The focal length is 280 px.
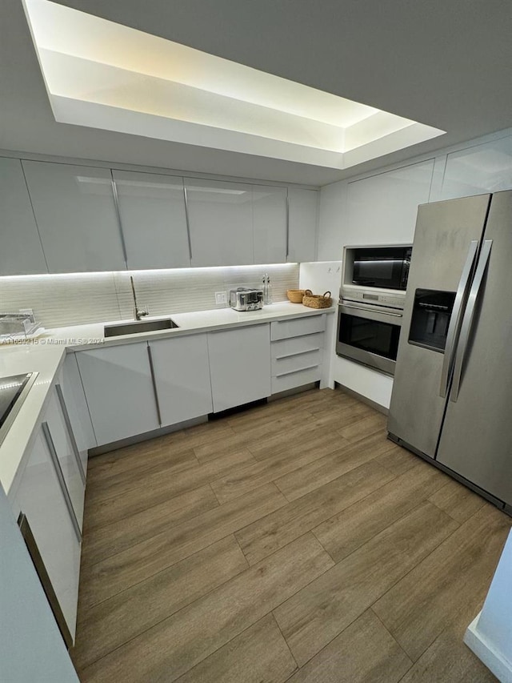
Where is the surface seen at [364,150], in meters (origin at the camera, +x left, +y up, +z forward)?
(-0.82, 1.43, 2.08)

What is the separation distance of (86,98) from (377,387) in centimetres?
292

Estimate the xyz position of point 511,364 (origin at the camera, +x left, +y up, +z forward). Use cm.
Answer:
(-139, -13, 150)

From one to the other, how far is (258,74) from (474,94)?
1.18 m

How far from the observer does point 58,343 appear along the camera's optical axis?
1.88 meters

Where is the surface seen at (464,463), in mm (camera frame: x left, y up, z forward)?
(-1348, -786, 1787)

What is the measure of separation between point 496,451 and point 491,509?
38 cm

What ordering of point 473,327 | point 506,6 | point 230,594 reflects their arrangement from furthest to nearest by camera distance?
point 473,327, point 230,594, point 506,6

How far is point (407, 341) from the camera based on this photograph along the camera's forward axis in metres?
2.00

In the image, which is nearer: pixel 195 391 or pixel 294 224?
pixel 195 391

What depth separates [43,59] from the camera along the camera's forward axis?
1.40m

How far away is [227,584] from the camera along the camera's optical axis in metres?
1.33

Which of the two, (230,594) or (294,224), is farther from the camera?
(294,224)

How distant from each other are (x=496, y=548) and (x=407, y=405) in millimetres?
878

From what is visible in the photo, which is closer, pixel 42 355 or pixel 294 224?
pixel 42 355

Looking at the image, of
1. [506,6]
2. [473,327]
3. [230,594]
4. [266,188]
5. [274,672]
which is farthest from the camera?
[266,188]

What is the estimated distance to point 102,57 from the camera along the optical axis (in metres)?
1.49

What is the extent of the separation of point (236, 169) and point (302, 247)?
3.50 ft

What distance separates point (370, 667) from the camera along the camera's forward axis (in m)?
1.07

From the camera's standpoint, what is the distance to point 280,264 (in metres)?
3.20

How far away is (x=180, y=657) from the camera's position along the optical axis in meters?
1.10

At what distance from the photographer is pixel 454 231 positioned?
64.9 inches

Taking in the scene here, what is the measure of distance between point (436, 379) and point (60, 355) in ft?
7.83
